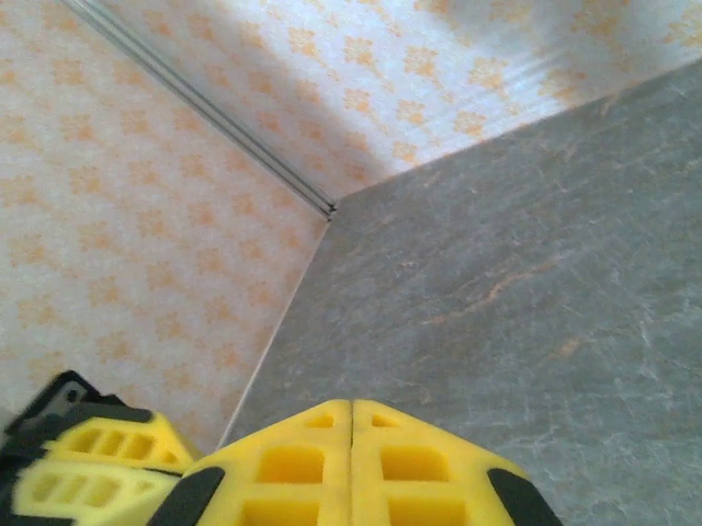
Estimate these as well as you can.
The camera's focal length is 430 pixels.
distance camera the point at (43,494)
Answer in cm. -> ~14.8 centimeters.
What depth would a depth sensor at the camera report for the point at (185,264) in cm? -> ~80.6 centimeters.
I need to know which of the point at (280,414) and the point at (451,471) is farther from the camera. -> The point at (280,414).
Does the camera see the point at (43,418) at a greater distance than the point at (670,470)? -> No.
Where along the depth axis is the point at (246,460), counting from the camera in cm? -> ~6.6 centimeters.
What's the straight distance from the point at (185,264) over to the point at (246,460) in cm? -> ~79.9 centimeters.
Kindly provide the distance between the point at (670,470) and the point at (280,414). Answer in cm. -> ~49.3 centimeters.
